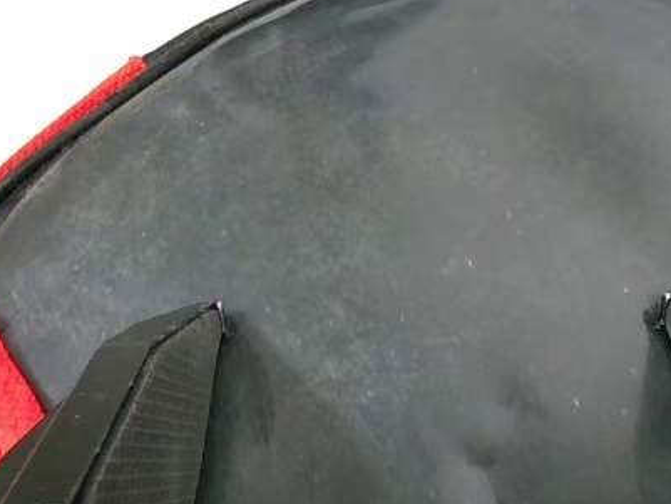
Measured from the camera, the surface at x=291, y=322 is 10.6 centimeters away.
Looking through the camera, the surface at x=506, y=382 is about 9.9 centimeters away.
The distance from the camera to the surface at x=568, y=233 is 11.0 centimeters.
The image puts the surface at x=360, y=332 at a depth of 10.5 centimeters.
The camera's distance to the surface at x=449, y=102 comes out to 12.5 centimeters.
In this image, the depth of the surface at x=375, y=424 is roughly 9.8 centimeters.
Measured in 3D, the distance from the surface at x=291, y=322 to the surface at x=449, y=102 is 5.2 centimeters.
